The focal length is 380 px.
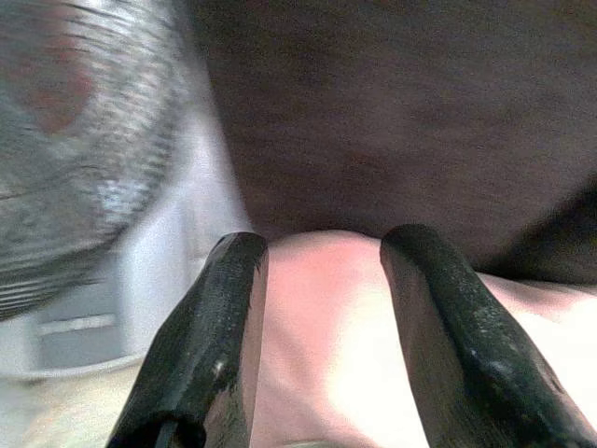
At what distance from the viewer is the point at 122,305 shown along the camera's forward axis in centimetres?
41.4

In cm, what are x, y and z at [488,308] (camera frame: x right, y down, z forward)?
(3.1, 1.4, 6.2)

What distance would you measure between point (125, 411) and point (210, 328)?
17mm

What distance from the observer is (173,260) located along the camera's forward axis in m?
0.448

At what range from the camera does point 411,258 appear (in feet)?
0.262

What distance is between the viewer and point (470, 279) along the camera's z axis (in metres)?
0.069

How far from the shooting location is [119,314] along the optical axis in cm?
41.1

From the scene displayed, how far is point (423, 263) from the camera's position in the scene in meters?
0.075

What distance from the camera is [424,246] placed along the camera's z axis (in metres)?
0.081

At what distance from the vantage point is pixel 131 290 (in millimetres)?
421

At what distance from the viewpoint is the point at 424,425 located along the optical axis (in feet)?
0.240

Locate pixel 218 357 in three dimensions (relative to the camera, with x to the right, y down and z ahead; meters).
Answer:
(-0.012, 0.020, 0.055)

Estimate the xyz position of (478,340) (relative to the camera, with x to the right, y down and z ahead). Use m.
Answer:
(0.027, 0.018, 0.057)
